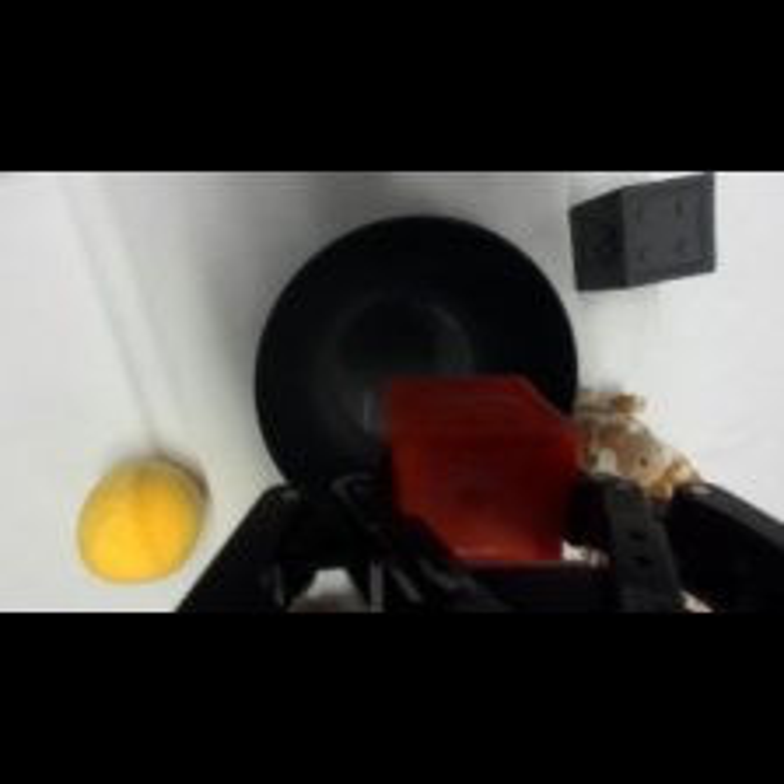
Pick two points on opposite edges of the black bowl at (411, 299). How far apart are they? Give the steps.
Real span ~ 16.9 cm
Edges: (256, 386), (553, 292)
Span in the image = sqrt((553 - 256)**2 + (386 - 292)**2) = 312 px
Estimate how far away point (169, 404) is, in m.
0.274
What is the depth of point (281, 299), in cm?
22.2
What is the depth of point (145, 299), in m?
0.261
